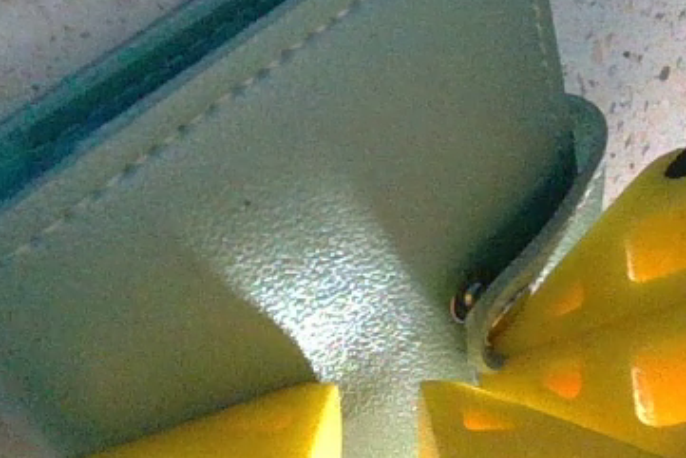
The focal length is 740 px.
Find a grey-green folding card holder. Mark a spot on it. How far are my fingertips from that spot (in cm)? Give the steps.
Where the fingertips would meet: pixel (374, 417), depth ≈ 9.3 cm
Grey-green folding card holder: pixel (253, 204), depth ≈ 7.3 cm
Ahead = object depth - fingertip depth = 7.3 - 9.3 = -2.0 cm
Right of the fingertips ≈ -1.2 cm
Down from the fingertips ≈ -2.8 cm
Distance = √(ahead² + right² + down²) = √((-2.0)² + (-1.2)² + (-2.8)²) = 3.6 cm
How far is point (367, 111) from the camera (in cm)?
7.9
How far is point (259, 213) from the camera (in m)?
0.07
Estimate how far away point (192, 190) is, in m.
0.07
